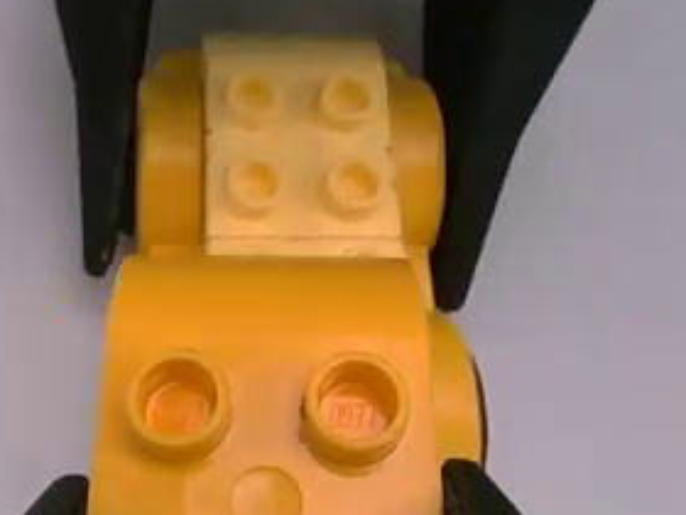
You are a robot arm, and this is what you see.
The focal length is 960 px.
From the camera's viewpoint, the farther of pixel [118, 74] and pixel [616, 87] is pixel [616, 87].
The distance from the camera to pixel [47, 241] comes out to 18.8 centimeters.
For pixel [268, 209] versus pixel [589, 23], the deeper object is pixel [589, 23].
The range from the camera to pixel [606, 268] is 20.8 centimeters.
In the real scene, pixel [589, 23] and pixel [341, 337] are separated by 16.1 centimeters, point to point.
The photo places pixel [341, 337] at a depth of 9.8 centimeters.
